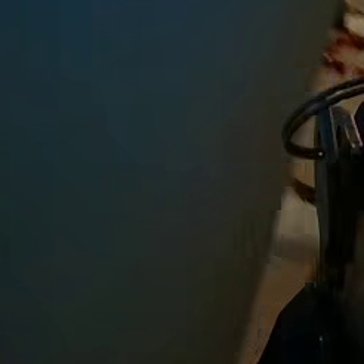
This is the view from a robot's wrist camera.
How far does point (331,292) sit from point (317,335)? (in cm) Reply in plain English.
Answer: The distance separating point (317,335) and point (331,292) is roughly 0.7cm.
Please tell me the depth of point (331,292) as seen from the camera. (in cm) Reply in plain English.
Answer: The depth of point (331,292) is 8.4cm.
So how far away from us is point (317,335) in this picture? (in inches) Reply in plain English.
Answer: Point (317,335) is at a depth of 3.1in.
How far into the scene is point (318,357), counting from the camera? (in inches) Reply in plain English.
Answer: The z-distance from the camera to point (318,357) is 3.0in.
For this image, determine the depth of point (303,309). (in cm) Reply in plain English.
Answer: Point (303,309) sits 8.7cm from the camera.
